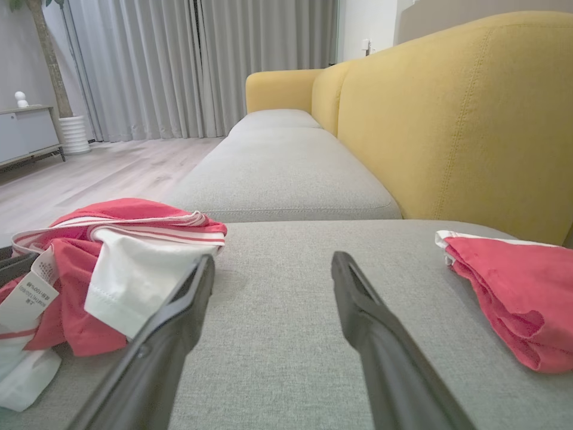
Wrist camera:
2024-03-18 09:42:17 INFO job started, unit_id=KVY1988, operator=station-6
Which is more close to camera, the surface at (307, 54) or the garment @ (126, 262)? Answer: In this photo, of the surface at (307, 54) and the garment @ (126, 262), the one closer to the camera is the garment @ (126, 262).
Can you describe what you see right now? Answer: My two dark gripper fingers point along a grey sofa seat with a yellow backrest, with a crumpled red and white garment on the left, a folded red one on the right, and grey curtains and a potted plant in the background.
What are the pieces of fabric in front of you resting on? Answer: The grey sofa seat.
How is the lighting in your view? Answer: Bright and even.
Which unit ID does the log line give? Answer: The unit ID in the log line is KVY1988.
Is it more than 10 inches from the camera to the yellow backrest @ (483, 120)? Answer: yes
